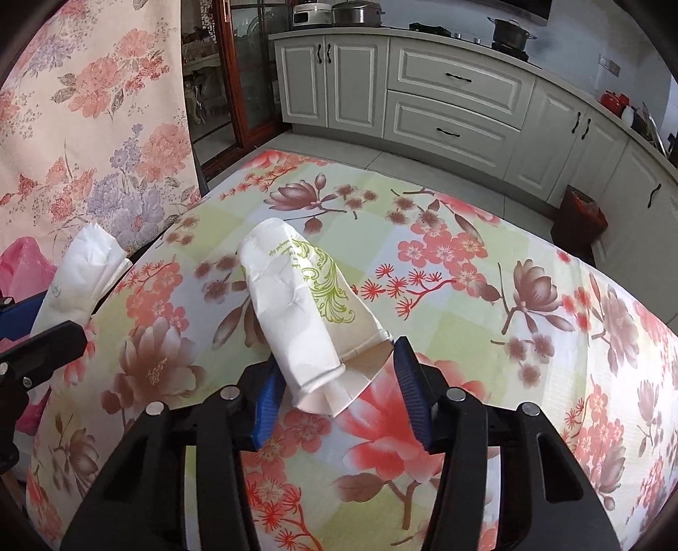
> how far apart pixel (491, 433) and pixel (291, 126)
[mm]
Around 2134 millimeters.
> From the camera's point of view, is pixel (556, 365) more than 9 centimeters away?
Yes.
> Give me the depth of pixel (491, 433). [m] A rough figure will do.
Around 0.06 meters.
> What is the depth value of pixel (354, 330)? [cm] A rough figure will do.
Around 11 centimeters.
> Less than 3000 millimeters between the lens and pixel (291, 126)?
Yes.
